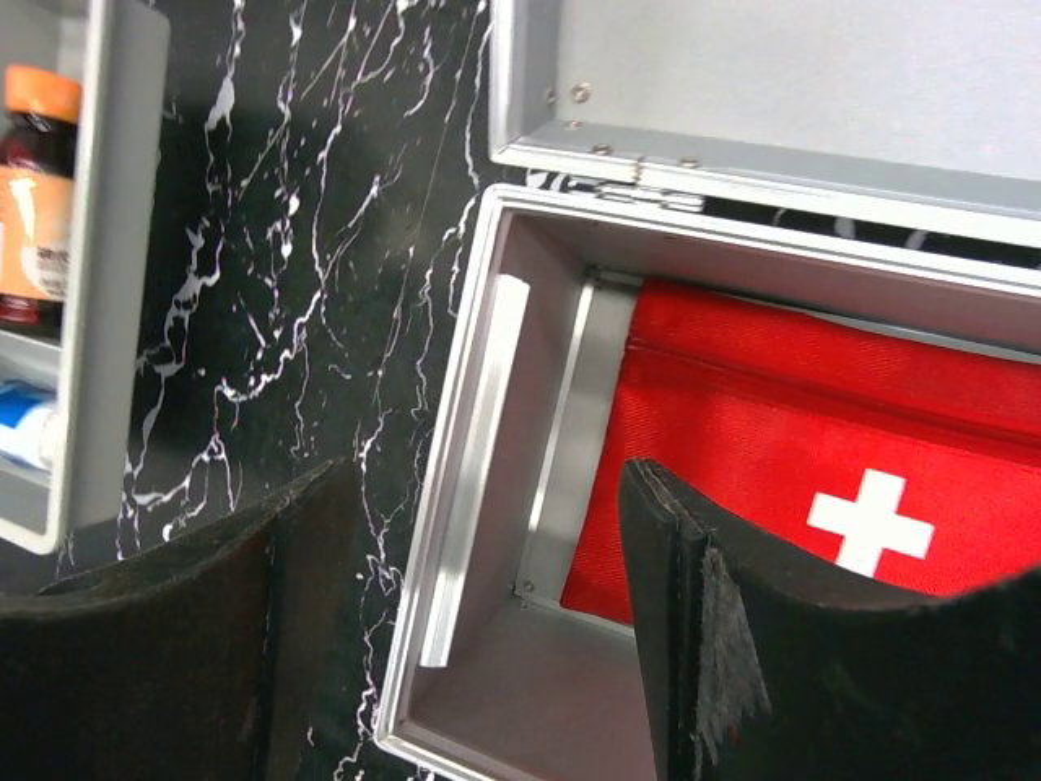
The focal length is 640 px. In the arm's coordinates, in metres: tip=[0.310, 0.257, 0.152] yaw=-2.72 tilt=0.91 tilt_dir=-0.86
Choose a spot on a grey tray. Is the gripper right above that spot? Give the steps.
Grey tray: pixel (114, 244)
Where the gripper would land: (600, 430)
Error right in the image ≈ -0.185 m
Error up in the image ≈ 0.075 m
Image right, in the arm's axes = (cos(yaw), sin(yaw)) = (cos(-2.72), sin(-2.72)) = (-0.912, -0.409)
Image up, in the arm's axes = (-sin(yaw), cos(yaw)) = (0.409, -0.912)
Move = error right × image right + error up × image up = -0.185 × (-0.912, -0.409) + 0.075 × (0.409, -0.912) = (0.199, 0.007) m
New position = tip + move = (0.310, 0.257) + (0.199, 0.007) = (0.509, 0.264) m
Distance to move = √(0.199² + 0.007²) = 0.199 m
Lined up (within 0.02 m)? 0.199 ≥ 0.02, so no
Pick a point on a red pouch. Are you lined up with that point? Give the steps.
Red pouch: pixel (781, 440)
Where the gripper would land: (600, 430)
Error right in the image ≈ 0.070 m
Error up in the image ≈ 0.000 m
Image right, in the arm's axes = (cos(yaw), sin(yaw)) = (cos(-2.72), sin(-2.72)) = (-0.912, -0.409)
Image up, in the arm's axes = (-sin(yaw), cos(yaw)) = (0.409, -0.912)
Move = error right × image right + error up × image up = 0.070 × (-0.912, -0.409) + 0.000 × (0.409, -0.912) = (-0.064, -0.029) m
New position = tip + move = (0.310, 0.257) + (-0.064, -0.029) = (0.246, 0.228) m
Distance to move = √((-0.064)² + (-0.029)²) = 0.070 m
Lined up (within 0.02 m)? 0.070 ≥ 0.02, so no
